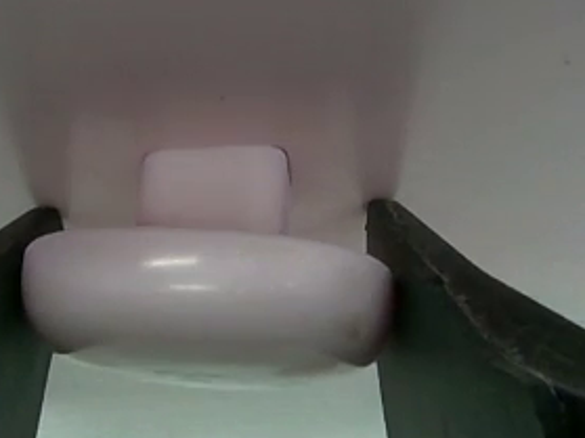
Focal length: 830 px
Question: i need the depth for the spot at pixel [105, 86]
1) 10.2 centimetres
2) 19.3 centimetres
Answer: 1

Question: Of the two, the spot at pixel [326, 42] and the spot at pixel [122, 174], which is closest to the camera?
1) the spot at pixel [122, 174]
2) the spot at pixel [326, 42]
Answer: 2

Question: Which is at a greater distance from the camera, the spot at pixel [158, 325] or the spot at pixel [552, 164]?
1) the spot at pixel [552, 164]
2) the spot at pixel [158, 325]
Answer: 1

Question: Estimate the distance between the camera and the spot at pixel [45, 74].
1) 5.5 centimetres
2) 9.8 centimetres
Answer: 2

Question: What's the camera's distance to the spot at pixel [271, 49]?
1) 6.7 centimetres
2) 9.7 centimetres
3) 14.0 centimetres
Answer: 2

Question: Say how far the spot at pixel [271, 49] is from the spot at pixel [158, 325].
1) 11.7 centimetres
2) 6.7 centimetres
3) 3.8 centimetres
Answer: 3

